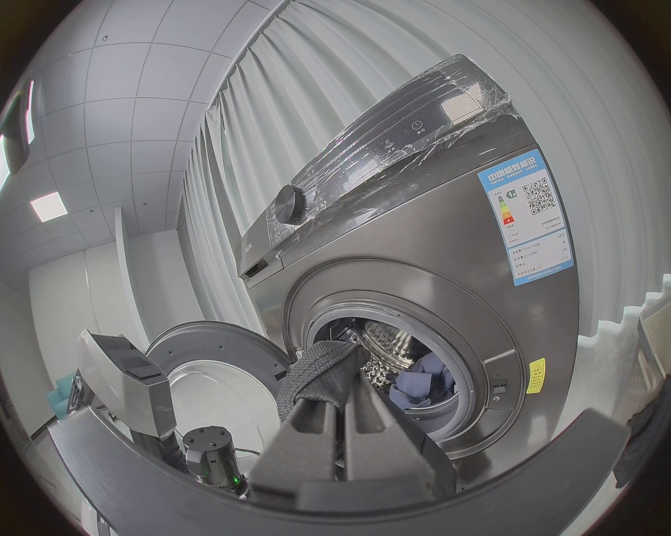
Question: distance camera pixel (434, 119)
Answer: Pixel (434, 119) sits about 0.125 meters away.

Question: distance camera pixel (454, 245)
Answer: Pixel (454, 245) sits about 0.155 meters away.

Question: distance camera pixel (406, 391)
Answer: Pixel (406, 391) sits about 0.365 meters away.

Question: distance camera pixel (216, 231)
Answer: Pixel (216, 231) sits about 1.515 meters away.

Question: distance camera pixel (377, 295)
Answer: Pixel (377, 295) sits about 0.237 meters away.

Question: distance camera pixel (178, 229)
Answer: Pixel (178, 229) sits about 3.136 meters away.

